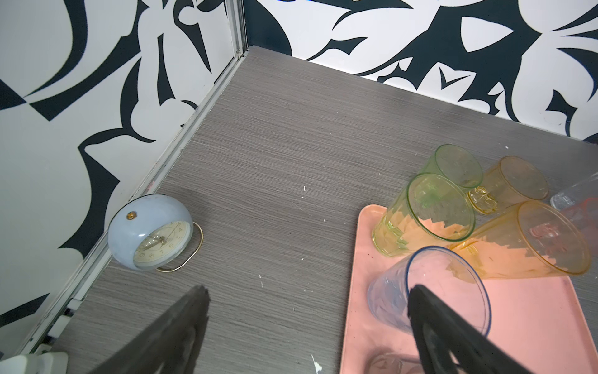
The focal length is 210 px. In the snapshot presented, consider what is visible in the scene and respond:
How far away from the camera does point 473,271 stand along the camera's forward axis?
212 mm

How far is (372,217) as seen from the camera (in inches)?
15.22

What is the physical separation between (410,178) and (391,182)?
4.7 centimetres

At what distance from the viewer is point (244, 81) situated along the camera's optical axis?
1.751ft

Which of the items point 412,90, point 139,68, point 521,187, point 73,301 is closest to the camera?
point 73,301

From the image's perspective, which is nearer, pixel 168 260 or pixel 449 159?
pixel 168 260

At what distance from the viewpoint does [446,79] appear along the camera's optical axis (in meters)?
0.580

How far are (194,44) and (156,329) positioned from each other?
1.806 ft

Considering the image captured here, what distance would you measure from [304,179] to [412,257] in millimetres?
239

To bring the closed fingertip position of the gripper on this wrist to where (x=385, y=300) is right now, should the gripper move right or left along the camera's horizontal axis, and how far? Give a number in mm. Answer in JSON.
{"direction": "right", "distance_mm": 95}

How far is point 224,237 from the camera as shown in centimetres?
34.0

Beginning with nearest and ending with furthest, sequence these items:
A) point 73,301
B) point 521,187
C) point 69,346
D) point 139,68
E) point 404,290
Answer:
point 404,290
point 69,346
point 73,301
point 139,68
point 521,187

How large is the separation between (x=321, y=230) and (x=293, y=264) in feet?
0.234

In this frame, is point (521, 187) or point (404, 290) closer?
point (404, 290)

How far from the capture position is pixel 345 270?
338 millimetres

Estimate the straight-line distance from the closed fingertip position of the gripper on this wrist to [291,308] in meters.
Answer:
0.244

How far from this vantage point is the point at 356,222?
0.382m

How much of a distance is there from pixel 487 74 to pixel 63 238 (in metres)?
0.936

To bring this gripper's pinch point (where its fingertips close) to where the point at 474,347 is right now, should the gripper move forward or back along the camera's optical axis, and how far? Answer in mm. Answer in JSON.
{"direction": "back", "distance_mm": 32}

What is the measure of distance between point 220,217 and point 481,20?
0.686 meters

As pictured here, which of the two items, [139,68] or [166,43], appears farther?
[166,43]

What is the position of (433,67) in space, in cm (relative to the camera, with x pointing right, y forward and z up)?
(34.6, 56.8, 28.6)

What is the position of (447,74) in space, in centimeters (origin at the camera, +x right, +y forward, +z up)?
(38.8, 57.3, 27.0)

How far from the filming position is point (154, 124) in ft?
1.356

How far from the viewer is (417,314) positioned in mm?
93

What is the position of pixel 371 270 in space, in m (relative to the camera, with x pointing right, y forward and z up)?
(0.106, 0.340, -0.138)

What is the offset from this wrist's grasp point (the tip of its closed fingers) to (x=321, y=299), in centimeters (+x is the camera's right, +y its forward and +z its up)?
(2.4, 22.0, -11.7)
